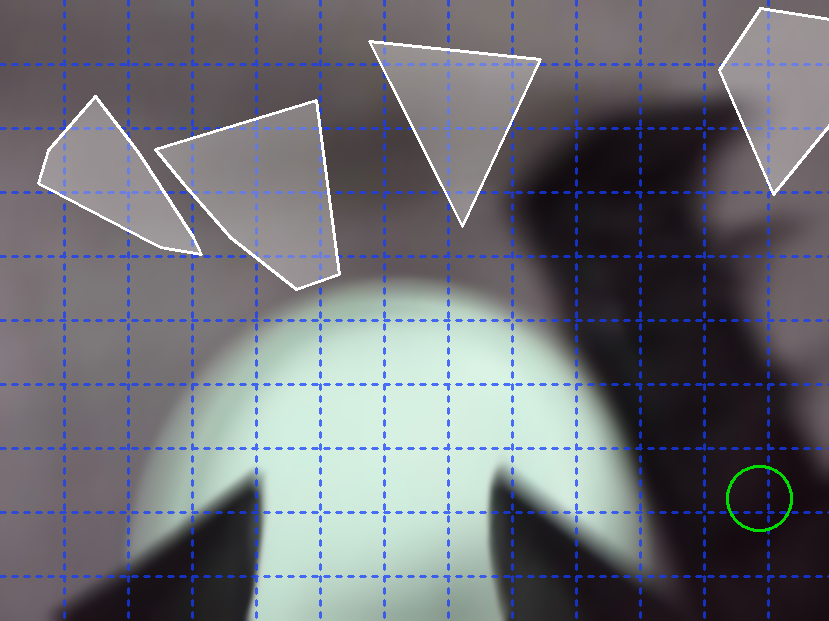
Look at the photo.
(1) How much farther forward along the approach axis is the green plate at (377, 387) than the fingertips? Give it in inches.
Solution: Looks like 6.0 inches.
